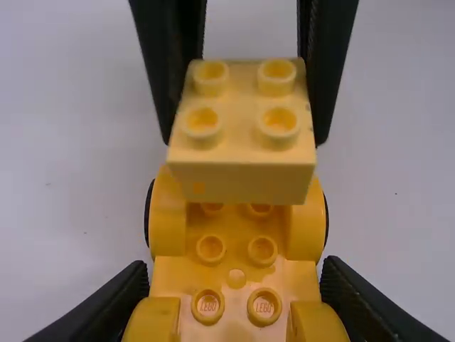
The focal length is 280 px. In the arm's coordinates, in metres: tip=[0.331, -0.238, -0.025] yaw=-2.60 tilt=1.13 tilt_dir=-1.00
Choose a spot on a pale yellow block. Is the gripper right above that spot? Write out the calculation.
Pale yellow block: at (242, 136)
Going straight down, the gripper lands at: (234, 274)
Error right in the picture ≈ 0.004 m
Error up in the picture ≈ 0.014 m
Picture right, in the arm's axes = (cos(yaw), sin(yaw)) = (cos(-2.60), sin(-2.60)) = (-0.857, -0.516)
Picture up, in the arm's axes = (-sin(yaw), cos(yaw)) = (0.516, -0.857)
Move = error right * picture right + error up * picture up = 0.004 * (-0.857, -0.516) + 0.014 * (0.516, -0.857) = (0.004, -0.014) m
Target = tip + move = (0.331, -0.238) + (0.004, -0.014) = (0.335, -0.252) m
Length of the move = sqrt(0.004^2 + (-0.014)^2) = 0.015 m
Lined up (within 0.02 m)? 0.015 < 0.02, so yes
